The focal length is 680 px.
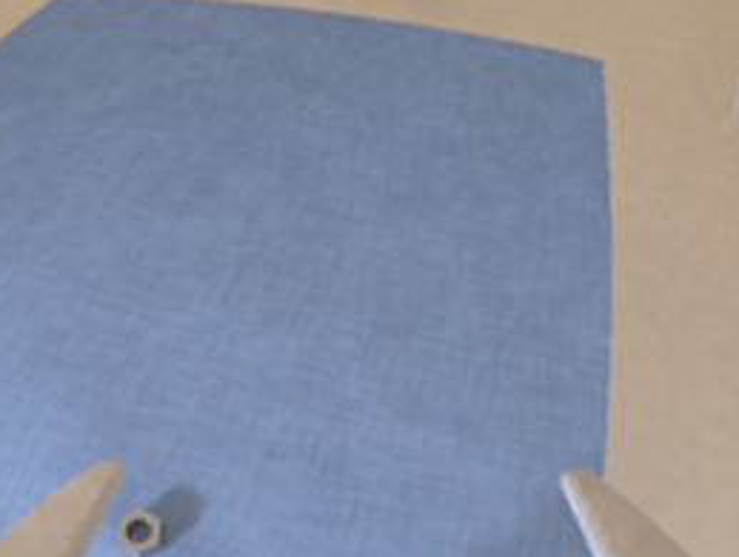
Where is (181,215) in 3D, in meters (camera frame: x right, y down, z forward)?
(-0.205, -0.068, 0.719)

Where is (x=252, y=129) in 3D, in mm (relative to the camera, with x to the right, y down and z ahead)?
(-146, -186, 829)

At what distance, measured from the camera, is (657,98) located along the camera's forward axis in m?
2.548

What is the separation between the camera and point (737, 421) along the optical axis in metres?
1.545

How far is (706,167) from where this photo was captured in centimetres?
225.4

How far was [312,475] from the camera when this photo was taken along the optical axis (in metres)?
0.524

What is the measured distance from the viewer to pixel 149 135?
2.678ft

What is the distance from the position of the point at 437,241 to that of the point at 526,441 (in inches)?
9.53

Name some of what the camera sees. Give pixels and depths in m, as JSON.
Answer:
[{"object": "nut", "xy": [132, 527], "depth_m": 0.475}]

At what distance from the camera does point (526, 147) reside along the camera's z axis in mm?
829

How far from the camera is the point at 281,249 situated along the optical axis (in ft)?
2.264

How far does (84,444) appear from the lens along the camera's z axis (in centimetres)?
52.7
